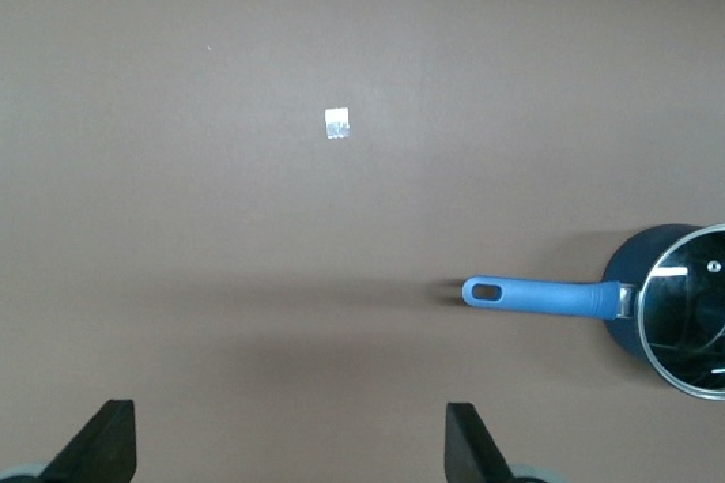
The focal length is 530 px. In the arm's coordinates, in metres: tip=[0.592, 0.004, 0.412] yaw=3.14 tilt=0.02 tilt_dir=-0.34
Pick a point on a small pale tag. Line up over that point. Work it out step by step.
Small pale tag: pixel (339, 124)
Spot straight below the gripper: (323, 238)
Gap right in the picture ≈ 0.021 m
Gap up in the picture ≈ 0.123 m
Picture right, in the arm's axes = (cos(yaw), sin(yaw)) = (cos(3.14), sin(3.14)) = (-1.000, 0.002)
Picture up, in the arm's axes = (-sin(yaw), cos(yaw)) = (-0.002, -1.000)
Move = gap right · picture right + gap up · picture up = 0.021 · (-1.000, 0.002) + 0.123 · (-0.002, -1.000) = (-0.021, -0.123) m
Target = tip + move = (0.592, 0.004) + (-0.021, -0.123) = (0.571, -0.119) m
Distance to move = √((-0.021)² + (-0.123)²) = 0.125 m
Lined up before moving (within 0.02 m)? 0.125 ≥ 0.02, so no
